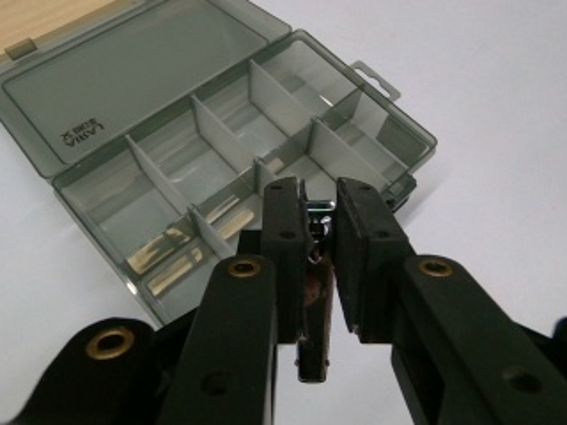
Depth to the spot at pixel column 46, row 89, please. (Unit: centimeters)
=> 26.9
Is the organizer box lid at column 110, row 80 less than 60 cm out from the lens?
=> yes
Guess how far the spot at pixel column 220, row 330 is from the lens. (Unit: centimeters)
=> 5.9
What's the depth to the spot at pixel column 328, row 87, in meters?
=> 0.287
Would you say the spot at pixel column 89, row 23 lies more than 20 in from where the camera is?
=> no
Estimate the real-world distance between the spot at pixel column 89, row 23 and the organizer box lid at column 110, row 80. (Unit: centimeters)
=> 6.6
